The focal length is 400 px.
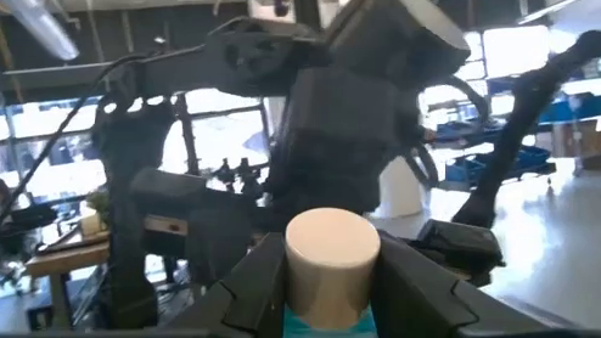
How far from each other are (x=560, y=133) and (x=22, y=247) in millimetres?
6194

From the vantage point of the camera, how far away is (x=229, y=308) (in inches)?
2.48

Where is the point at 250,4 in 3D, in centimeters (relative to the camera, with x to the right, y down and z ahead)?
(-59.8, -194.1, 462.8)

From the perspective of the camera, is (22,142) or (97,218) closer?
(97,218)

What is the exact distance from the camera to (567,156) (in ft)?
16.324

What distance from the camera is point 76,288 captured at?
1.846 m

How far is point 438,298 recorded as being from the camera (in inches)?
2.66

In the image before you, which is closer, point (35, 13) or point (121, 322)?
point (121, 322)

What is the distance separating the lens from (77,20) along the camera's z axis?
4099 millimetres

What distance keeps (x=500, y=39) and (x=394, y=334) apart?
601.3 centimetres

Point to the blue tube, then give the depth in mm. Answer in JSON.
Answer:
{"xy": [329, 283], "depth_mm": 87}

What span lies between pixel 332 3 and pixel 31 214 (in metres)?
3.648

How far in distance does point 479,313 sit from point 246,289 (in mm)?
39

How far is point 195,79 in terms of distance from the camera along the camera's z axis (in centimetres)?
33.7

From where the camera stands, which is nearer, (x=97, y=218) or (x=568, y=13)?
(x=97, y=218)

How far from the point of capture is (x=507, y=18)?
530.0 centimetres

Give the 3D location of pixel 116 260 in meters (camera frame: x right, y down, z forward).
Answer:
(-0.251, 0.125, 0.527)

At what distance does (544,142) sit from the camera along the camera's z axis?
5014mm
